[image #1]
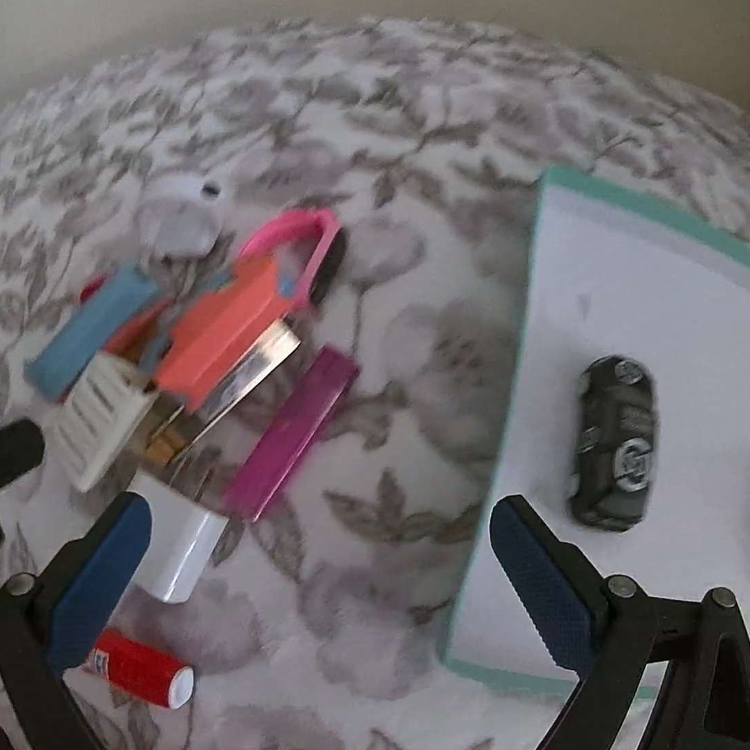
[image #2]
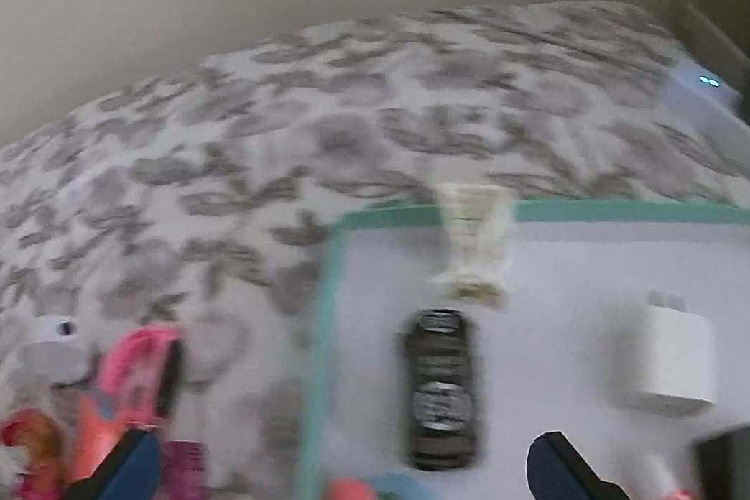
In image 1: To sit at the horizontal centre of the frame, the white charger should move right.
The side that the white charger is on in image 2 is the right.
